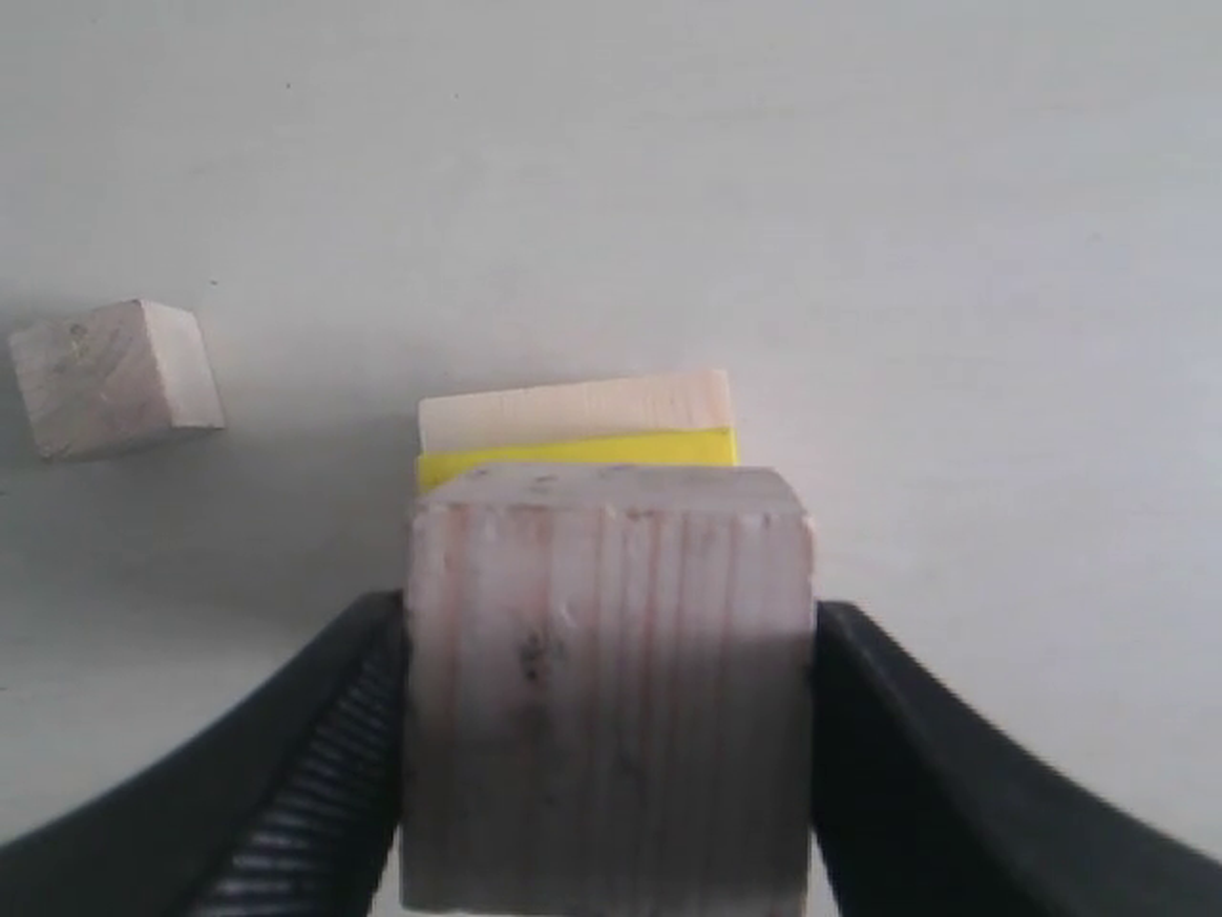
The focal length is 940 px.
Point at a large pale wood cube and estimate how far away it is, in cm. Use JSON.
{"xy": [613, 616], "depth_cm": 10.3}
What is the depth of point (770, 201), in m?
0.315
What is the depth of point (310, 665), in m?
0.093
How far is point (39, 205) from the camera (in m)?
0.303
